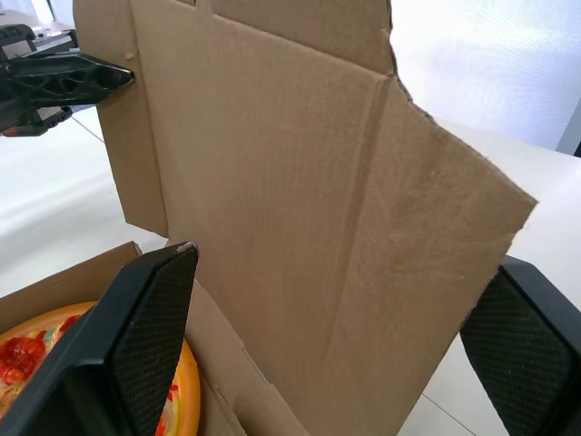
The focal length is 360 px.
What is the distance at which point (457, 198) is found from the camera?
0.070m

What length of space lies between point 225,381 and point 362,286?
0.536 ft

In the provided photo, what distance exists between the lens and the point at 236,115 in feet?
0.443

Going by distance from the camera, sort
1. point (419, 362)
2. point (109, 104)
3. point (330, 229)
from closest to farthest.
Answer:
1. point (419, 362)
2. point (330, 229)
3. point (109, 104)

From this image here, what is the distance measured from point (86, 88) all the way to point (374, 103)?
8.12 inches

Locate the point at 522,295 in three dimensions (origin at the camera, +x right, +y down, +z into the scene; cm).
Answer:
(4.5, 1.4, 6.8)

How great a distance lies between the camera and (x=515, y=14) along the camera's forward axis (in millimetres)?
646

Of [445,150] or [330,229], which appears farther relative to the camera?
[330,229]

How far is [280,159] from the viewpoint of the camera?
0.121 meters

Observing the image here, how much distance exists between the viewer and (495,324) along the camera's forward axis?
0.242 feet

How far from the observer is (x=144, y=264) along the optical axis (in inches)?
2.99

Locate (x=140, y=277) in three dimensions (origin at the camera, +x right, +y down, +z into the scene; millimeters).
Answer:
(-30, 11, 71)

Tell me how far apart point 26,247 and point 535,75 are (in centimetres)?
85.3

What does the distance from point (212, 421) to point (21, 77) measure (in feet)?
0.797

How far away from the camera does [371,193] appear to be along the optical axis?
0.092 meters

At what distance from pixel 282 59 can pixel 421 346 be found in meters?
0.087

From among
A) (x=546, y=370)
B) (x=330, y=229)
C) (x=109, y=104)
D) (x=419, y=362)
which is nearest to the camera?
(x=546, y=370)

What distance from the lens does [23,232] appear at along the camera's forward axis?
0.394 m

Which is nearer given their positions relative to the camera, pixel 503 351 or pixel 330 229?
pixel 503 351

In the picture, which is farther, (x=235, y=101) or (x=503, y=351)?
(x=235, y=101)

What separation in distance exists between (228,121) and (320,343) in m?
0.095

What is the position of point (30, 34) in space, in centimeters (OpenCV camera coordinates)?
(-16.9, -12.2, 23.2)

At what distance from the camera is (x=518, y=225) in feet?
0.212
